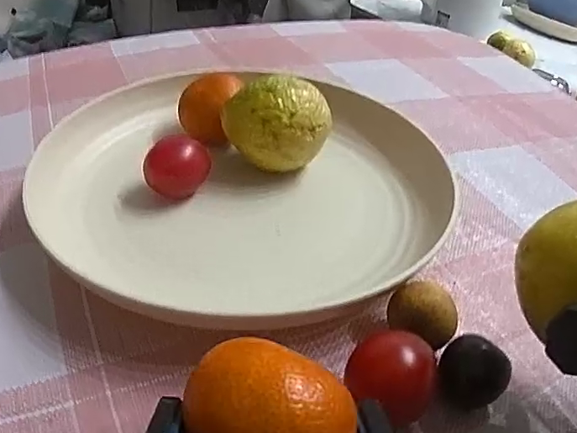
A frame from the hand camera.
To reach the red tomato at pixel (x=392, y=368), the cherry tomato at pixel (x=178, y=163) would have to move horizontally in the image, toward the right.
The cherry tomato at pixel (x=178, y=163) is the target; the vertical direction the red tomato at pixel (x=392, y=368) needs to travel in the image is up.
toward the red tomato at pixel (x=392, y=368), the camera-relative depth direction for the cherry tomato at pixel (x=178, y=163): closer
